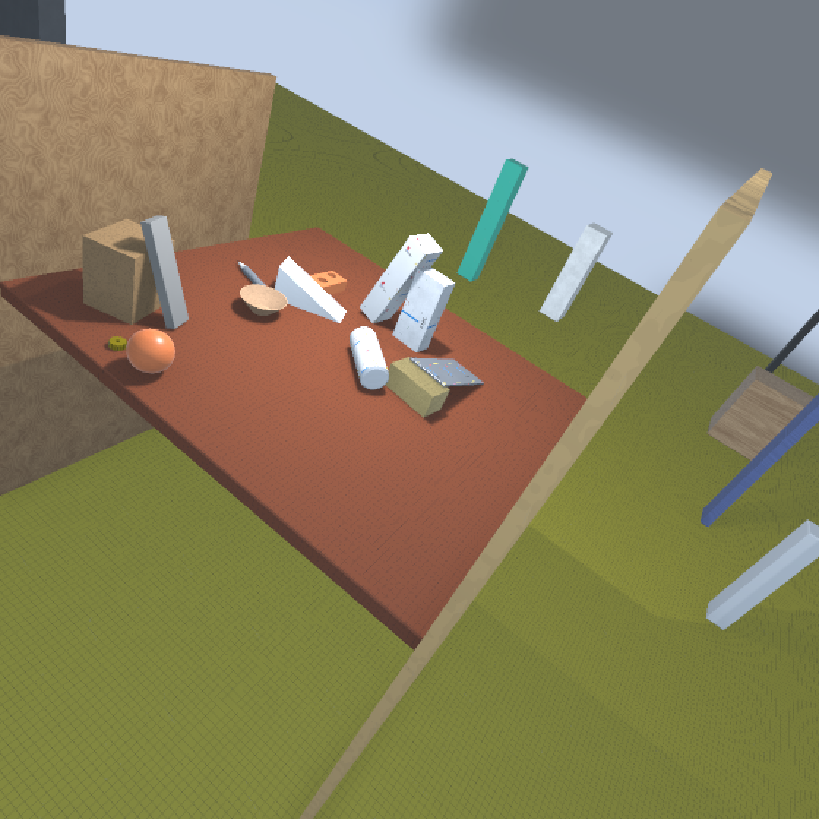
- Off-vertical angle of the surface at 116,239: 90 deg
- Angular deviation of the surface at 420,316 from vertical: 0 deg
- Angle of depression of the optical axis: 35 deg
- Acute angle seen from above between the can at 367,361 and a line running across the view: 76 deg
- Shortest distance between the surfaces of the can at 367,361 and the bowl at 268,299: 5in
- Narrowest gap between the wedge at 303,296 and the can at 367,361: 3in
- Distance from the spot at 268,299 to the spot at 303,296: 3in
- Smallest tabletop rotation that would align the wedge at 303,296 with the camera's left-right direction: 8 deg
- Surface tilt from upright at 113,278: 0 deg
